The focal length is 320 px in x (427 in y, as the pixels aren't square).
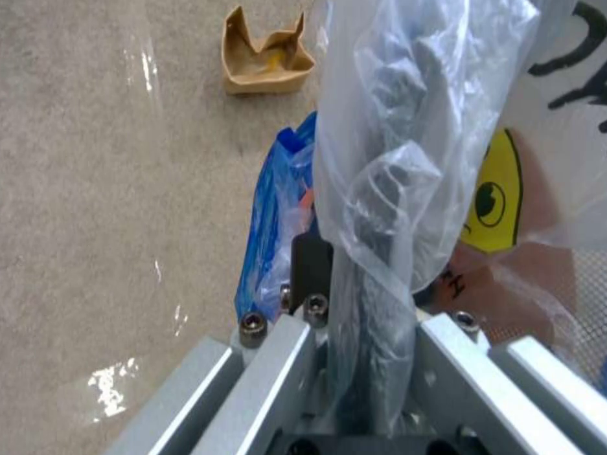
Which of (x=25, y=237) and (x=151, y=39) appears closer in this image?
(x=25, y=237)

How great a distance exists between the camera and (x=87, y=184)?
0.42 meters

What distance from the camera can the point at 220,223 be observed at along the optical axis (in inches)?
18.18

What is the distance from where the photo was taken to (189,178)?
464mm

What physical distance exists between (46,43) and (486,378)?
594mm

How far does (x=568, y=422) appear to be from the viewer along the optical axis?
62mm

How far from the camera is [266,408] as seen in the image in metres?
0.06

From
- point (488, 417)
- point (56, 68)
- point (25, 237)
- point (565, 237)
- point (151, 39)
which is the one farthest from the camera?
point (151, 39)

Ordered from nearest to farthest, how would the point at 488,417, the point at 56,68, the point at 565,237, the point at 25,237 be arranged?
the point at 488,417, the point at 565,237, the point at 25,237, the point at 56,68

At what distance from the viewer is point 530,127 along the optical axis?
0.546 feet

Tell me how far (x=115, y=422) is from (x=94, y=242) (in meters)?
0.17

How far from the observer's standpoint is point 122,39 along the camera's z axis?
1.581ft

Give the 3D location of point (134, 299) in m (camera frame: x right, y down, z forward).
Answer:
(-0.217, 0.069, 0.406)

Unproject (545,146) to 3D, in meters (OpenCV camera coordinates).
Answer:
(0.128, -0.032, 0.166)

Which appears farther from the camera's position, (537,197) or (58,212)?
(58,212)

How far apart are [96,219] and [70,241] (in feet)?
0.11

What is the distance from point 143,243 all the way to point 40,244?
0.378 ft

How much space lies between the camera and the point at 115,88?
46.2 cm

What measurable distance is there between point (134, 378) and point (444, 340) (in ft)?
1.34

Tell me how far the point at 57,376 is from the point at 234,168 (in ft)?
0.96

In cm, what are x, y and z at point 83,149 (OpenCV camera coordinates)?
(-30.0, -8.0, 42.9)

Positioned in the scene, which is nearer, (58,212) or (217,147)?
(58,212)

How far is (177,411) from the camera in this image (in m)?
0.06
